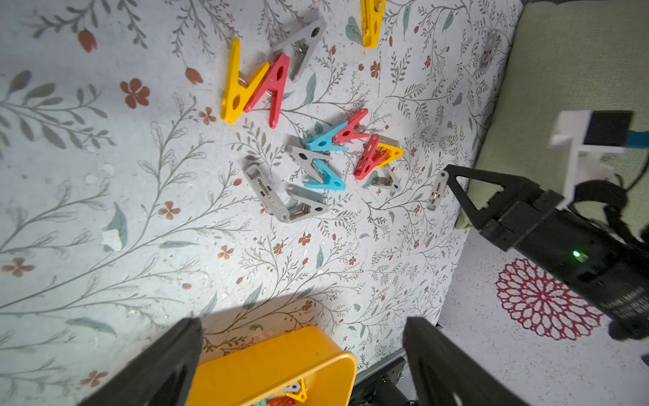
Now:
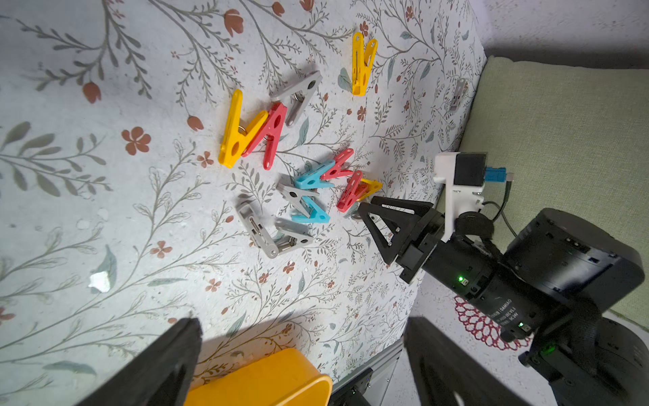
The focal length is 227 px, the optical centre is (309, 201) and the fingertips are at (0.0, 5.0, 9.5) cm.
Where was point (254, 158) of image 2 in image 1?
[259, 116]
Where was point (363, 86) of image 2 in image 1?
[375, 36]
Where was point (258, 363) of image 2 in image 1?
[278, 339]
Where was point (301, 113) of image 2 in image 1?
[306, 67]
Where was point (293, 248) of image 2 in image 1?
[308, 217]
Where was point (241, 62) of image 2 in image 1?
[238, 9]
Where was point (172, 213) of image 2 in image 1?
[177, 172]
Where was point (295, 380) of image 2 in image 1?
[317, 356]
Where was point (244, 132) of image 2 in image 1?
[244, 84]
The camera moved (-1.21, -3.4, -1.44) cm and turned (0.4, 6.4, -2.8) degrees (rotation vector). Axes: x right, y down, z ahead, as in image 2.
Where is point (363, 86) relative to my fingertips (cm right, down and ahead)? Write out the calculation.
Match in image 1: (375, 36)
Lens distortion: small
Corrected for the turn = (375, 36) rotated by (-0.4, -6.4, 2.8) degrees = (356, 46)
Parallax in y = 46 - 86 = -40 px
Pixels from centre = 46 - 201 = -155 px
Depth = (focal length * move down - pixels from centre * move ahead) / parallax = (227 * (-3.4) - (-155) * (-1.44)) / (-40) = (-771.8 - 223.2) / (-40) = -995 / (-40) = 24.9 cm
Right of the camera ≈ 6.0 cm
Down from the camera ≈ -11.8 cm
From the fingertips = (right, down, depth) - fingertips = (6.0, -11.8, 24.9) - (0.0, 5.0, 9.5) = (6.0, -16.8, 15.4) cm
Would closing now pinch that exact spot? no
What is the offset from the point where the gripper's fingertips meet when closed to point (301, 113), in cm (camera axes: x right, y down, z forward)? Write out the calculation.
Match in image 1: (306, 67)
Lens distortion: small
Corrected for the turn = (306, 67) rotated by (-0.4, -6.4, 2.8) degrees = (287, 68)
Parallax in y = 68 - 113 = -45 px
Pixels from centre = 68 - 201 = -133 px
Depth = (focal length * move down - pixels from centre * move ahead) / parallax = (227 * (-3.4) - (-133) * (-1.44)) / (-45) = (-771.8 - 191.52) / (-45) = -963.32 / (-45) = 21.4 cm
Right of the camera ≈ -0.7 cm
Down from the camera ≈ -7.8 cm
From the fingertips = (right, down, depth) - fingertips = (-0.7, -7.8, 21.4) - (0.0, 5.0, 9.5) = (-0.7, -12.8, 11.9) cm
Would closing now pinch that exact spot? no
